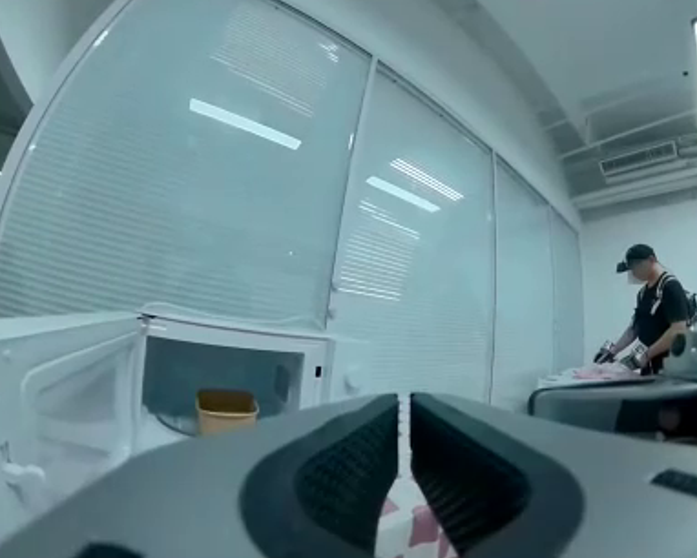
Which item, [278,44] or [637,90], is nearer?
[278,44]

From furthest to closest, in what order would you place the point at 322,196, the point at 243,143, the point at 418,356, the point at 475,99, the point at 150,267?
the point at 475,99
the point at 418,356
the point at 322,196
the point at 243,143
the point at 150,267

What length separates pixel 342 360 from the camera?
0.515m

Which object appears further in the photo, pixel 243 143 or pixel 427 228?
pixel 427 228

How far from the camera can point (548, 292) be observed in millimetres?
1821

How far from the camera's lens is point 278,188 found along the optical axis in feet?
2.865

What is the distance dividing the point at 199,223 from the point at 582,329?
10.873 feet

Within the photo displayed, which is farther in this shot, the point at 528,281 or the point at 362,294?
the point at 528,281

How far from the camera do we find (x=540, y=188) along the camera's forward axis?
6.270 feet

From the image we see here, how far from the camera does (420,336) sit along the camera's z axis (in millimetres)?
1131

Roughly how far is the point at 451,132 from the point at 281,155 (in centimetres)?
104.1

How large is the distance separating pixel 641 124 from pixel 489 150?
7.001 ft

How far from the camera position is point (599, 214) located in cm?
231.6

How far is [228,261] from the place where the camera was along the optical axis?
0.790 meters

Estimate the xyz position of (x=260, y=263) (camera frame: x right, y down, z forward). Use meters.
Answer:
(-0.269, -0.045, 0.835)

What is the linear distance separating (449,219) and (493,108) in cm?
118.6

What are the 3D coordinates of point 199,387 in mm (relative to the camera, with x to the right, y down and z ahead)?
(-380, 270, 654)

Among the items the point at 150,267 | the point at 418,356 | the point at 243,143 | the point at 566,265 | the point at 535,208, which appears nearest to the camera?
the point at 150,267

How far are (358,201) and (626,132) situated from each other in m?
3.070

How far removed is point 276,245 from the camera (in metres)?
0.864

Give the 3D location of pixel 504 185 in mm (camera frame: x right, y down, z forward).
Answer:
(1046, -649, 1607)

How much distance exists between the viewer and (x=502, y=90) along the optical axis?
1766 mm

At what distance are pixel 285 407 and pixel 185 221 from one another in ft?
1.830
